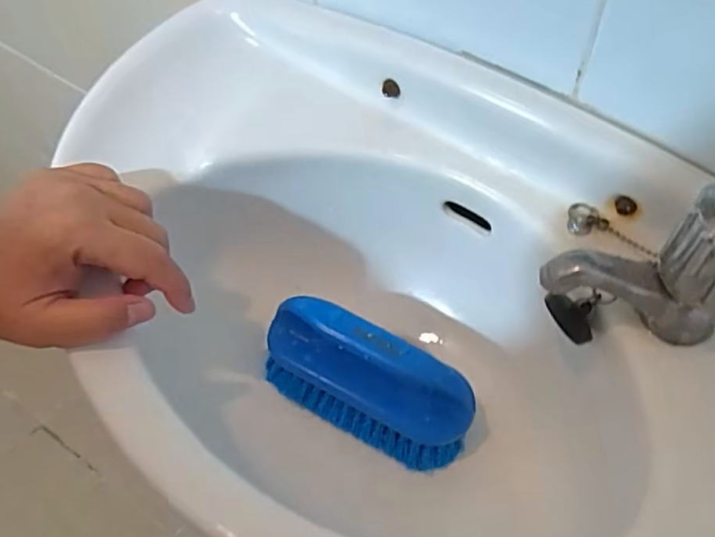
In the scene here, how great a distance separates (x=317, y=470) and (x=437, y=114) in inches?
9.68

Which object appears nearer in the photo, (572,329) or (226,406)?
(572,329)

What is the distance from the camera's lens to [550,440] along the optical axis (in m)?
0.360

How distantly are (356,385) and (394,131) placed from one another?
0.172 meters

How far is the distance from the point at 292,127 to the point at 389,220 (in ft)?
0.307

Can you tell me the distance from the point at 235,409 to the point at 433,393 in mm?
132

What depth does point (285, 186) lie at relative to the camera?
0.420m

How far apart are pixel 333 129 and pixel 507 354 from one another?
0.198 meters

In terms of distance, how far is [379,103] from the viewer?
41.0cm

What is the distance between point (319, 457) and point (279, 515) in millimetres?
121

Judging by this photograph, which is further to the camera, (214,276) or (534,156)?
(214,276)

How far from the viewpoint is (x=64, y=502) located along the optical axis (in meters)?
1.305

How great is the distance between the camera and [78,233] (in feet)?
1.018

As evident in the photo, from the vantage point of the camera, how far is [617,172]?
341 mm

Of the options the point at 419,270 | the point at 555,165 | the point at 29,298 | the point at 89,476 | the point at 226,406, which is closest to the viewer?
the point at 29,298

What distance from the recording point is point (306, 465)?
1.254 ft

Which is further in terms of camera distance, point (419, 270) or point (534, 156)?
point (419, 270)

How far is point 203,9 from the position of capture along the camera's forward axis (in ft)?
1.507

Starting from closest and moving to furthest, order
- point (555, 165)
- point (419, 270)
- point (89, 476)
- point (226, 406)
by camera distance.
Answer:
1. point (555, 165)
2. point (226, 406)
3. point (419, 270)
4. point (89, 476)

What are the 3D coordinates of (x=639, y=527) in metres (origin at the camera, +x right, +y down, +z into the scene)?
(0.129, 0.118, 0.256)

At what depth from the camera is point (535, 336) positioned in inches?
15.44

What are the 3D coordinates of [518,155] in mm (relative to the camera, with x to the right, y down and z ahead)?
(103, -72, 372)

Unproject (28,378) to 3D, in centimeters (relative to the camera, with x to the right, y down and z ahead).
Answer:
(-78.5, 26.6, 150.4)
